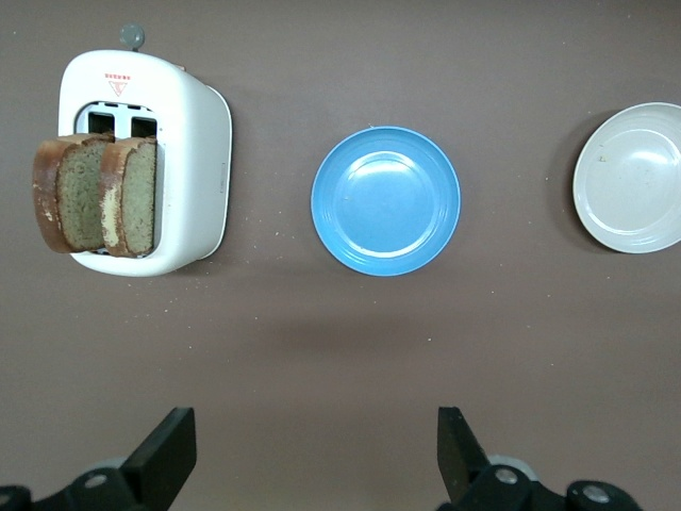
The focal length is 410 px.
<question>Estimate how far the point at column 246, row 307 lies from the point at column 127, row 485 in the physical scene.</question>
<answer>I'd say 501 mm.</answer>
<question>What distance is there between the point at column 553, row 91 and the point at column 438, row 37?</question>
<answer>I'd say 169 mm.</answer>
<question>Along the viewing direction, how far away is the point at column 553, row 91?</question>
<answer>The camera is 545 mm from the point at column 553, row 91.</answer>
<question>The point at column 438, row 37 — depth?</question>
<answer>That's 533 mm.</answer>
